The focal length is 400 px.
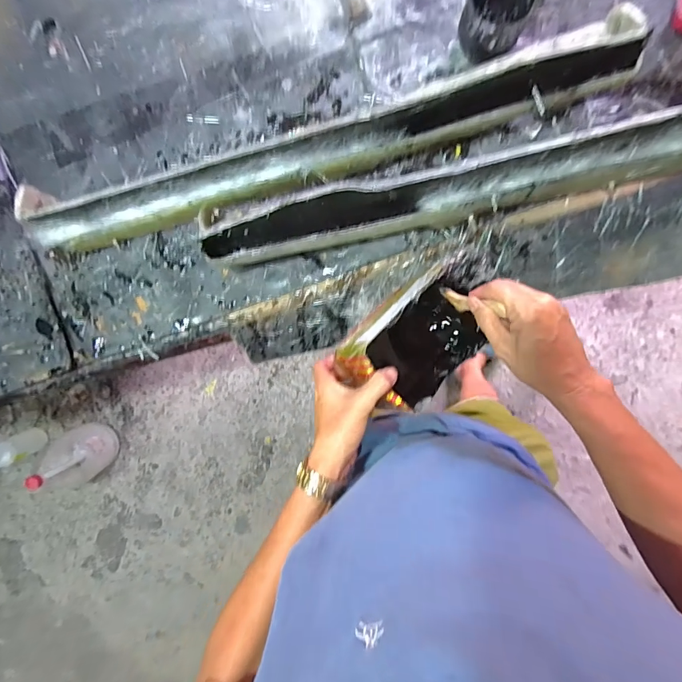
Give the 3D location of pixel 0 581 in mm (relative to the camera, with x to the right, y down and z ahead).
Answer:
(-1289, 911, 1515)

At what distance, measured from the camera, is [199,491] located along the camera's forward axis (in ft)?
4.765

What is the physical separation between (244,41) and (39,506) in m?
1.693

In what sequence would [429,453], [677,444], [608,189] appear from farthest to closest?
1. [677,444]
2. [608,189]
3. [429,453]

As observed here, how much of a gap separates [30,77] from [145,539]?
1.449 m

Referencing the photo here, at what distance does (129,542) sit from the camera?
147.3 cm

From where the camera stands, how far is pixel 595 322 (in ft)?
4.266

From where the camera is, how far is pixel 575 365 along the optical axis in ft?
1.169

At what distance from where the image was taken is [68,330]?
2.083ft

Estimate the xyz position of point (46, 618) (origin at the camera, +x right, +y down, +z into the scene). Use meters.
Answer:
(-1.133, 1.065, 1.536)

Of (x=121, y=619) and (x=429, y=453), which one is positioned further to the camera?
(x=121, y=619)

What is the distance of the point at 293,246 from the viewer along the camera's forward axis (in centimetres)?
53.2

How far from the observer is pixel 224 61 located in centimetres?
57.1

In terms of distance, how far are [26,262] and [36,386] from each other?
20.2 cm

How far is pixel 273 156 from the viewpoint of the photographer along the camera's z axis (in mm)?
493

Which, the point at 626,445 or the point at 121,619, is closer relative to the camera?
the point at 626,445

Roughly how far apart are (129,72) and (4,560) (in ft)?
5.984

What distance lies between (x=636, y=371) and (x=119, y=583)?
6.525ft

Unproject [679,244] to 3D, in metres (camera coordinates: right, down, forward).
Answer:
(0.470, -0.134, 0.554)

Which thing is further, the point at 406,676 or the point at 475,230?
the point at 475,230

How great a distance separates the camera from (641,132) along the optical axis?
1.466ft

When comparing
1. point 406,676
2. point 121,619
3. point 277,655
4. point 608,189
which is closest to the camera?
point 406,676

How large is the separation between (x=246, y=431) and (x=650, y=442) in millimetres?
1244
